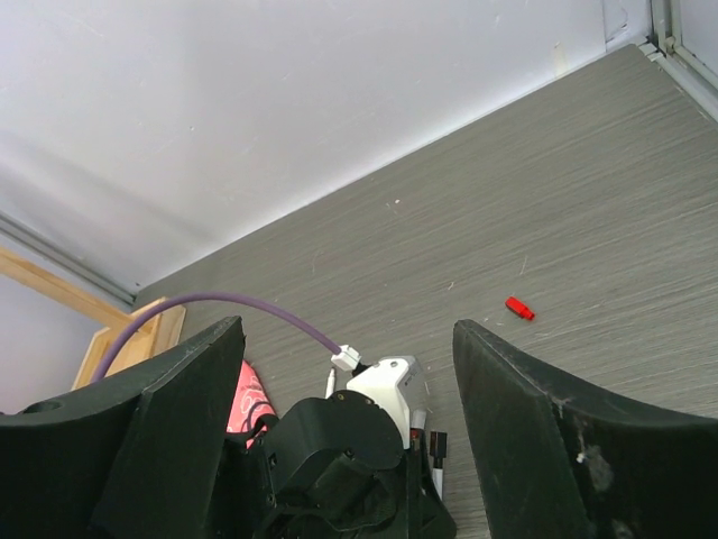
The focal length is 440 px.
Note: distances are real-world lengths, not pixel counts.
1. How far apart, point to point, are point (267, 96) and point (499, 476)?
727 mm
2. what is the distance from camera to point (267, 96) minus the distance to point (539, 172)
131 mm
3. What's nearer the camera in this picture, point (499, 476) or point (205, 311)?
Point (499, 476)
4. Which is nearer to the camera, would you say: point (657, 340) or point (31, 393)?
Point (657, 340)
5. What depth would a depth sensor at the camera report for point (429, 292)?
580 mm
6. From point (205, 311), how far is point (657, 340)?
722 mm
